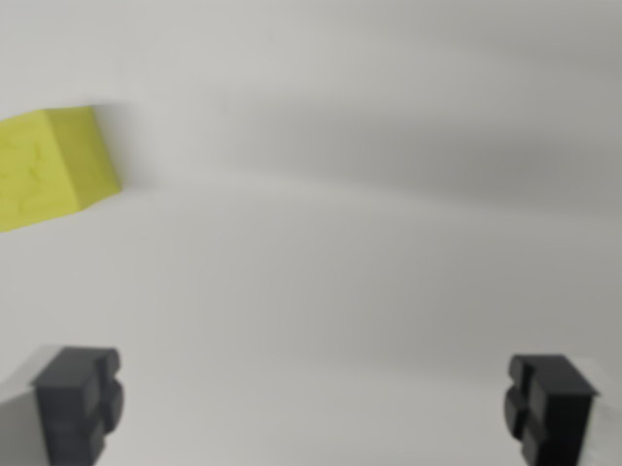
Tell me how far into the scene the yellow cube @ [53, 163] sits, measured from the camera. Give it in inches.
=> ~9.9 inches.
